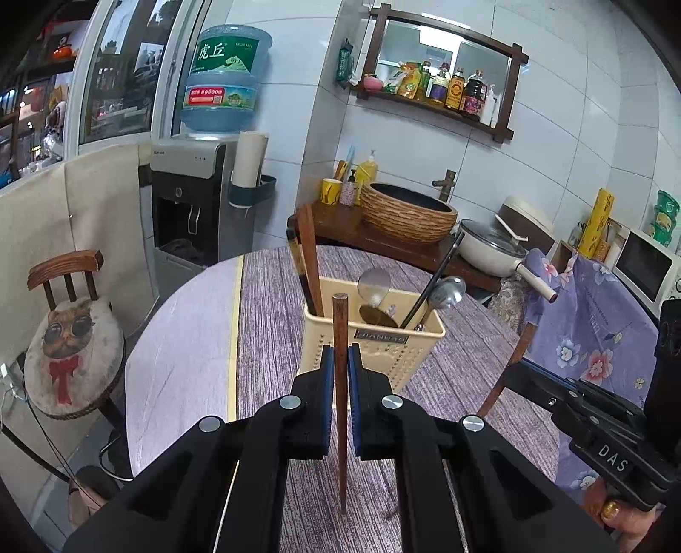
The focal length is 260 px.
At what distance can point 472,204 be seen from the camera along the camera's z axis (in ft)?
3.597

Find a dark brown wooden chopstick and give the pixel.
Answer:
(339, 383)

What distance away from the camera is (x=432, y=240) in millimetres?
872

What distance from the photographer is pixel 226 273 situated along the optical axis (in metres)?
0.502

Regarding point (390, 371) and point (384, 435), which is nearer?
point (384, 435)

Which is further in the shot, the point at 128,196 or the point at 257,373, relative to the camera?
the point at 128,196

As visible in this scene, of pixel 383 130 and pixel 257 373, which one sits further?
pixel 383 130

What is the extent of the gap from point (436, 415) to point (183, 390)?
1.141 ft

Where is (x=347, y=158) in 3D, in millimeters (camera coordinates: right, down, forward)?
(29, -583, 1100)

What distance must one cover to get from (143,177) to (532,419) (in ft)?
4.058

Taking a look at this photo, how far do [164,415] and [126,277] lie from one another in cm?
76.7

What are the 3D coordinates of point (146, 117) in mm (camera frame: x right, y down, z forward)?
(-683, -591, 575)

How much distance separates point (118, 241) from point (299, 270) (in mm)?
845

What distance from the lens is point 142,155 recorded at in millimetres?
609

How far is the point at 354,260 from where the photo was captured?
0.677 metres

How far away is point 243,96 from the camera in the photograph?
60.3 centimetres

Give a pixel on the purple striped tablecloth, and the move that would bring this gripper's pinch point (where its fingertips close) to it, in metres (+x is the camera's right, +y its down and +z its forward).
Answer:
(272, 323), offset (-0.114, 0.028, 0.290)

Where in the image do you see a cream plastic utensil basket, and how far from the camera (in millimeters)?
(422, 353), 255 millimeters

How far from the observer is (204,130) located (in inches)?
24.93

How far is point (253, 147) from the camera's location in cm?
63.1
